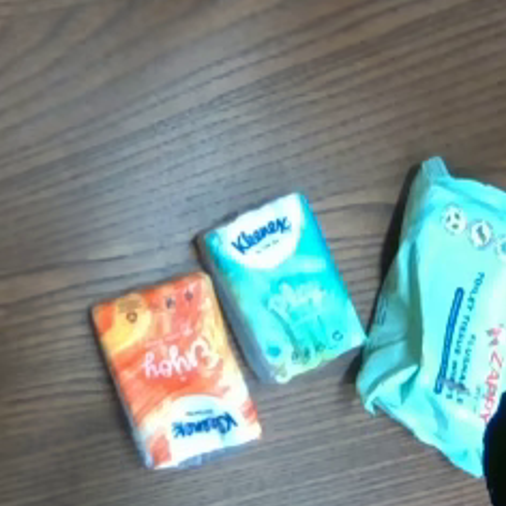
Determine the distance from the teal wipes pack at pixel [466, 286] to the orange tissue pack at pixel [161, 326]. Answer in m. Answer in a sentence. Between the teal wipes pack at pixel [466, 286] and the orange tissue pack at pixel [161, 326], the distance is 0.141 m.
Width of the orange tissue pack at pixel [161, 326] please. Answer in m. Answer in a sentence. The estimated width of the orange tissue pack at pixel [161, 326] is 0.050 m.
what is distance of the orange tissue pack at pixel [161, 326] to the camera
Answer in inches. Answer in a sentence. The distance from the camera to the orange tissue pack at pixel [161, 326] is 11.5 in.
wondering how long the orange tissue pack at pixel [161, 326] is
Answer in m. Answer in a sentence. End to end, the orange tissue pack at pixel [161, 326] spans about 0.073 m.
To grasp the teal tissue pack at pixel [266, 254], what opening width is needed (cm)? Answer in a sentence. To grasp the teal tissue pack at pixel [266, 254], the gripper must open about 5.1 cm.
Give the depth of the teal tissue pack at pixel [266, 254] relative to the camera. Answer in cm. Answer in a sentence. The teal tissue pack at pixel [266, 254] is at a depth of 30.3 cm.
